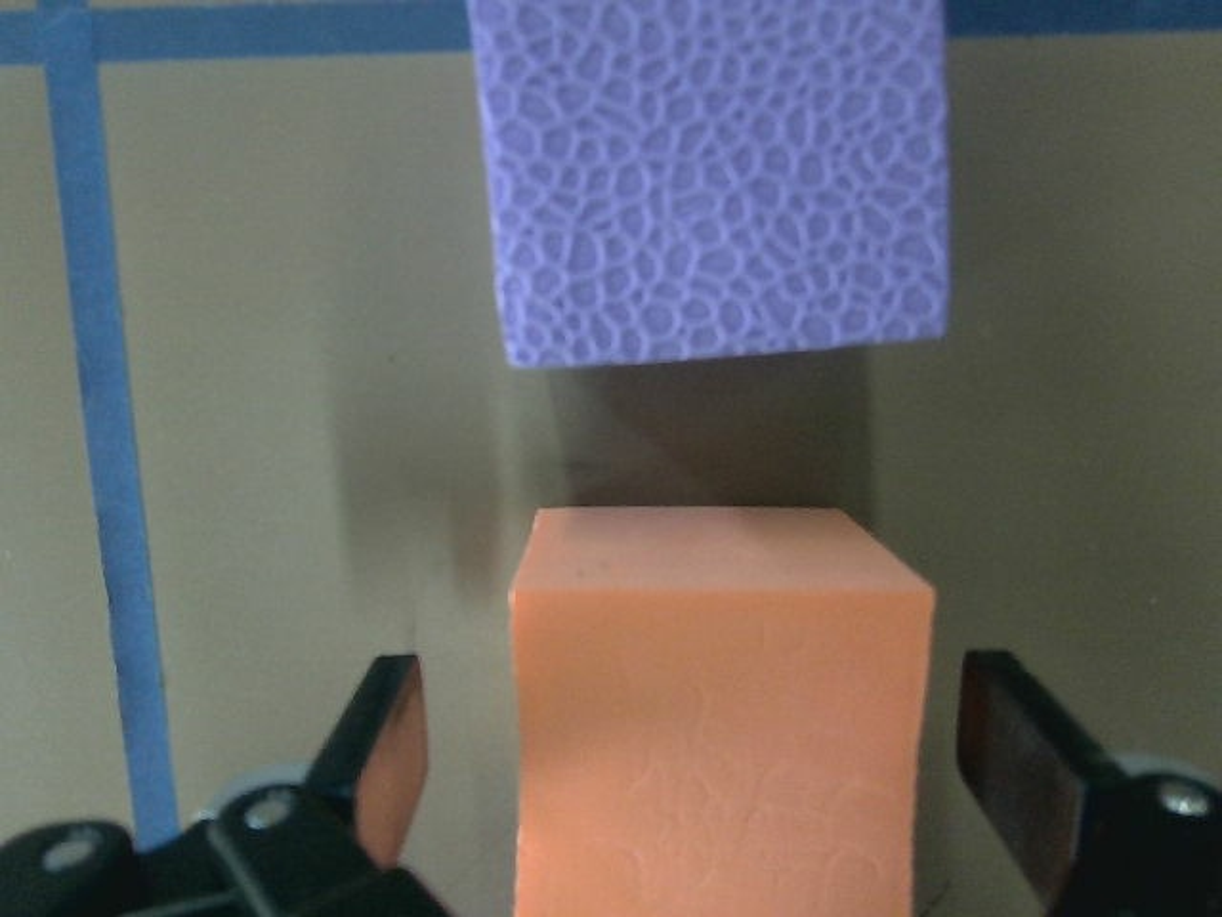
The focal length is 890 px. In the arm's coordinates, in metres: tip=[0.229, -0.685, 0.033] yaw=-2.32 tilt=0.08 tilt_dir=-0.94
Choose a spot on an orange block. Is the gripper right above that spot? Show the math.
Orange block: at (722, 663)
Going straight down, the gripper lands at: (691, 672)
Error right in the image ≈ 0.002 m
Error up in the image ≈ 0.013 m
Image right, in the arm's axes = (cos(yaw), sin(yaw)) = (cos(-2.32), sin(-2.32)) = (-0.681, -0.732)
Image up, in the arm's axes = (-sin(yaw), cos(yaw)) = (0.732, -0.681)
Move = error right × image right + error up × image up = 0.002 × (-0.681, -0.732) + 0.013 × (0.732, -0.681) = (0.008, -0.010) m
Target = tip + move = (0.229, -0.685) + (0.008, -0.010) = (0.237, -0.695) m
Length of the move = √(0.008² + (-0.010)²) = 0.013 m
Lined up (within 0.02 m)? 0.013 < 0.02, so yes
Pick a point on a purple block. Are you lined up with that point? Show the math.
Purple block: at (718, 170)
Going straight down, the gripper lands at: (691, 672)
Error right in the image ≈ 0.001 m
Error up in the image ≈ 0.080 m
Image right, in the arm's axes = (cos(yaw), sin(yaw)) = (cos(-2.32), sin(-2.32)) = (-0.681, -0.732)
Image up, in the arm's axes = (-sin(yaw), cos(yaw)) = (0.732, -0.681)
Move = error right × image right + error up × image up = 0.001 × (-0.681, -0.732) + 0.080 × (0.732, -0.681) = (0.058, -0.055) m
Target = tip + move = (0.229, -0.685) + (0.058, -0.055) = (0.287, -0.740) m
Length of the move = √(0.058² + (-0.055)²) = 0.080 m
Lined up (within 0.02 m)? 0.080 ≥ 0.02, so no
